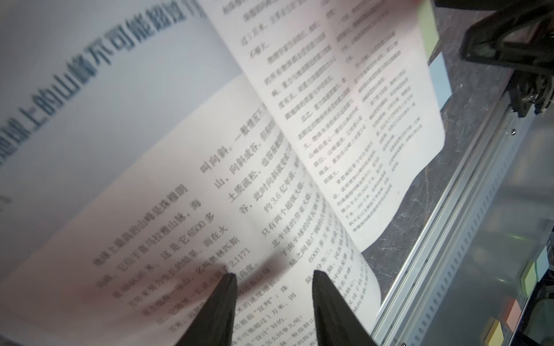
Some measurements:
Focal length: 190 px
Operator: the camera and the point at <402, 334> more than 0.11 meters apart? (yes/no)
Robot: yes
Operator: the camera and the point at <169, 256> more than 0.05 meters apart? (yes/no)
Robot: yes
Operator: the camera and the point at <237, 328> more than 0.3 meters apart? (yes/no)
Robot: no
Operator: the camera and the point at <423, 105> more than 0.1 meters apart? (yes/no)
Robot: yes
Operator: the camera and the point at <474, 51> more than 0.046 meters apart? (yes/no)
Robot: yes
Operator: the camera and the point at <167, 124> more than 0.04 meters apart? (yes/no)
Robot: yes
